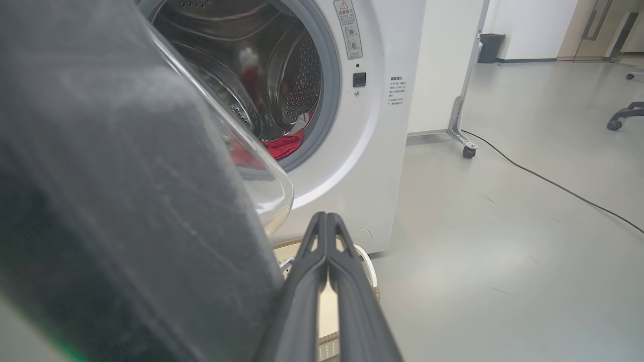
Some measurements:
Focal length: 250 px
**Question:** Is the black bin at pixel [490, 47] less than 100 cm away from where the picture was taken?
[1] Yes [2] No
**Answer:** 2

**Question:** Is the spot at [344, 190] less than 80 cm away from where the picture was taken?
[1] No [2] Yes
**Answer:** 2

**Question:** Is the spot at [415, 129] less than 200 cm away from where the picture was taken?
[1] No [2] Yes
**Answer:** 2

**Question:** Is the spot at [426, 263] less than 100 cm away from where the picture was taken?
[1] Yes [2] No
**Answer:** 1

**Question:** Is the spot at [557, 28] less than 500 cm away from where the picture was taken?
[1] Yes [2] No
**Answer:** 1

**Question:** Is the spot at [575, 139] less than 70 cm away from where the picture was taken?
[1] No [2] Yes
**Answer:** 1

